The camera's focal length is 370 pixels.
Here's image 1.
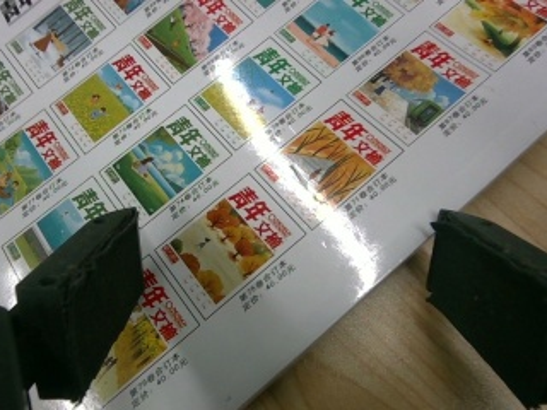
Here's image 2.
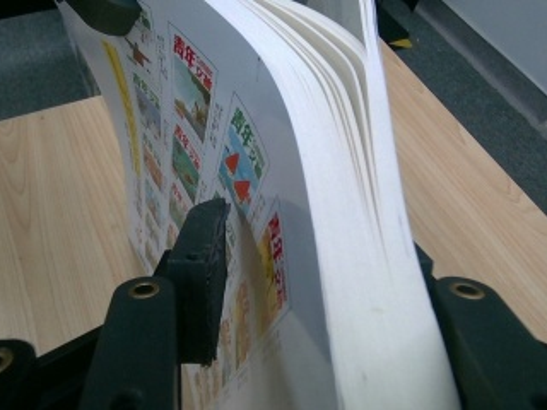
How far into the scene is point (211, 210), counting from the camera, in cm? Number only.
9.0
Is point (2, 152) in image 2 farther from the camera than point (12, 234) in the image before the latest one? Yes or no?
Yes
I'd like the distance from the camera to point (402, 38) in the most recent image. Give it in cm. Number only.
149.4
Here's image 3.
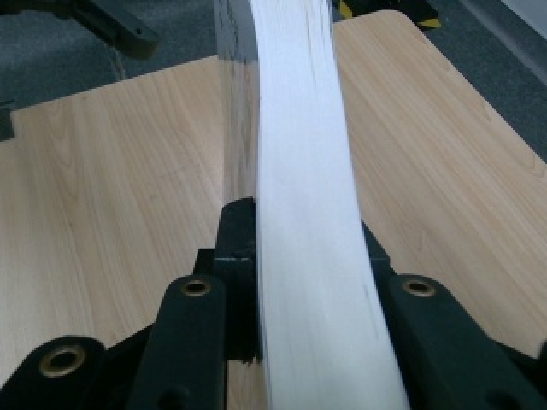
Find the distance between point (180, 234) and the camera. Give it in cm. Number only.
34.4
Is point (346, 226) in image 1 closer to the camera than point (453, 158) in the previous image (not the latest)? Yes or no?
Yes
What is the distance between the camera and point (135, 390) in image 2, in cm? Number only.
4.8
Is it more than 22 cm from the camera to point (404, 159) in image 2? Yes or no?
Yes
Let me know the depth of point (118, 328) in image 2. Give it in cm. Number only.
5.7
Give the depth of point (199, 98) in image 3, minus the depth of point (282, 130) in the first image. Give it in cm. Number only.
31.9
